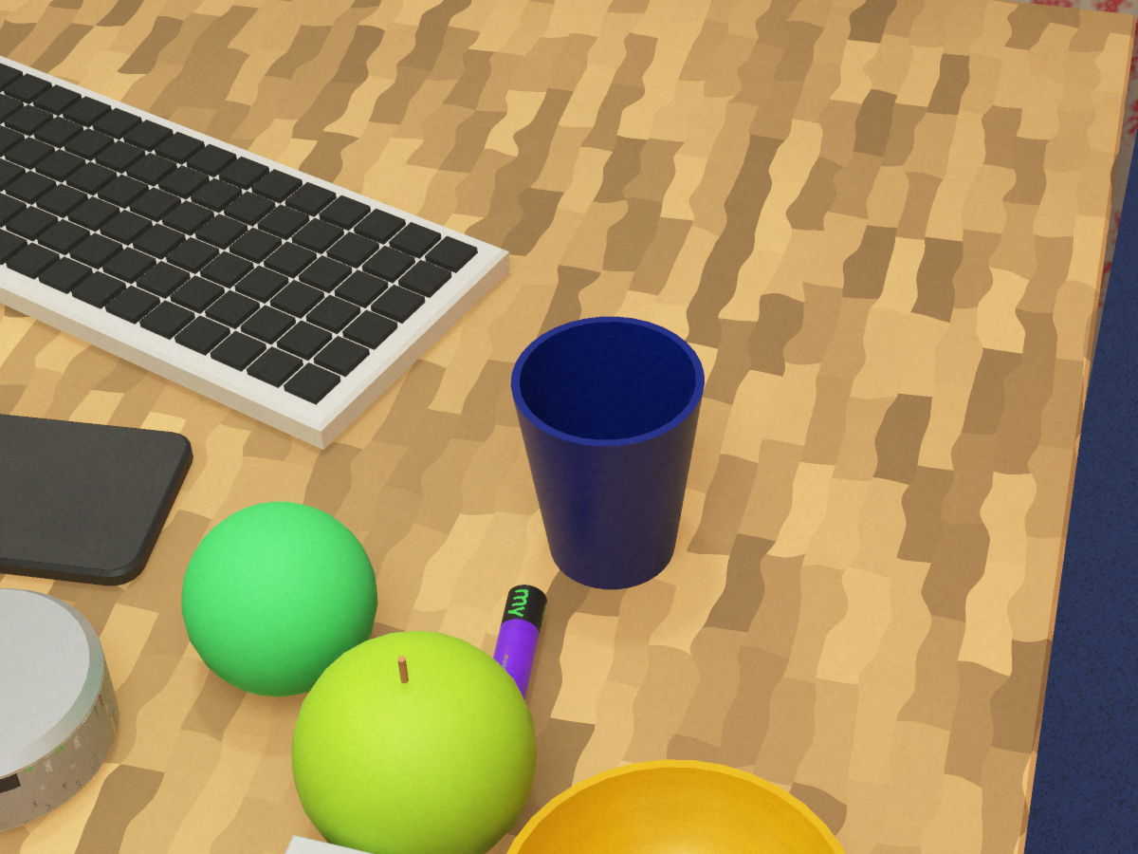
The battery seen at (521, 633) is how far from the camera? 28.0 in
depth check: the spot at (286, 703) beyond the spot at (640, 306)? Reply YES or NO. NO
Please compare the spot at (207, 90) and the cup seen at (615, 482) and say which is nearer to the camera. the cup seen at (615, 482)
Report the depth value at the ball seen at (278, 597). 26.3 in
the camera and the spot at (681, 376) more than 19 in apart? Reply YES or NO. YES
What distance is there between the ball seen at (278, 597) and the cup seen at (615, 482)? 4.7 in
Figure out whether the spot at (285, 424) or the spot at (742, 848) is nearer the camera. the spot at (742, 848)
